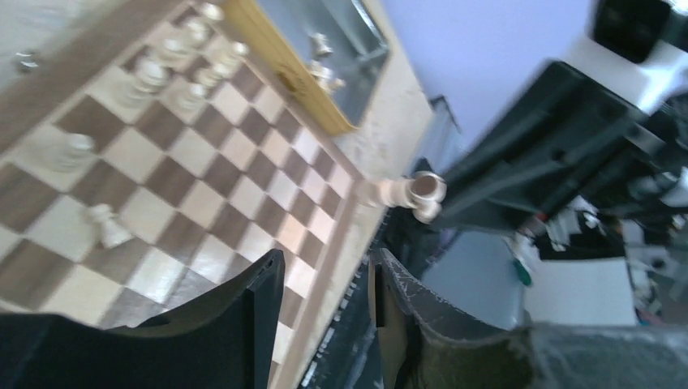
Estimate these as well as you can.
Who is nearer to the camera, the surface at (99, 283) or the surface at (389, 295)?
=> surface at (389, 295)
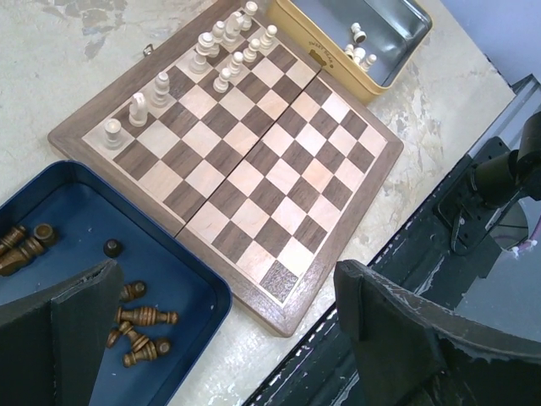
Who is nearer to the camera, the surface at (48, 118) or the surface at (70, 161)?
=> surface at (70, 161)
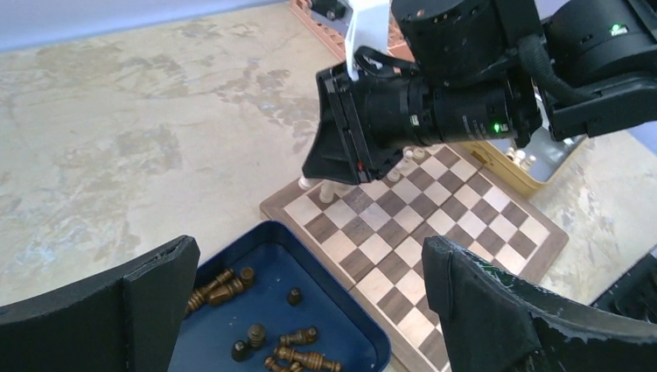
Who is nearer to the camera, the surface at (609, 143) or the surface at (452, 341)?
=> surface at (452, 341)
